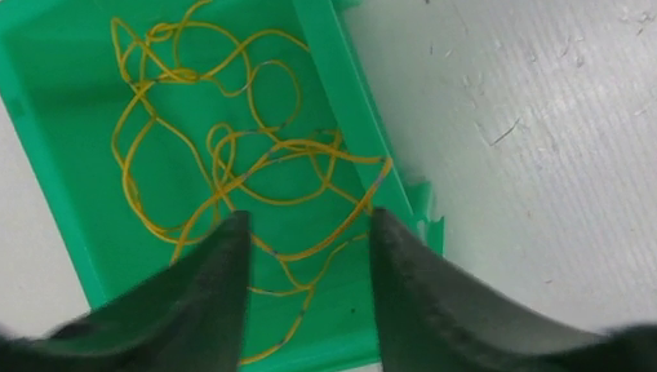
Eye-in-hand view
So is the surface at column 211, row 305 further from the camera than 20 cm, would you say?
Answer: No.
The surface at column 94, row 83: more than 40 cm from the lens or not?
Answer: No.
Looking at this photo, what's the depth of the surface at column 600, row 271 (cm)? Number only.
Answer: 23.6
Checking: how far is the surface at column 22, row 260 from my camera right now (cm)? Number only.
Answer: 30.1
In terms of distance from the camera, by what margin does the surface at column 580, row 323 exceed the surface at column 345, row 62 (cm)? Number only.
Answer: 8.0
What's the camera's distance to the surface at column 172, row 45 (cm)? Number only.
Answer: 24.4
Estimate the real-world distance between the surface at column 94, row 83 and the surface at column 345, row 62. [cm] Number only.
Answer: 11.4
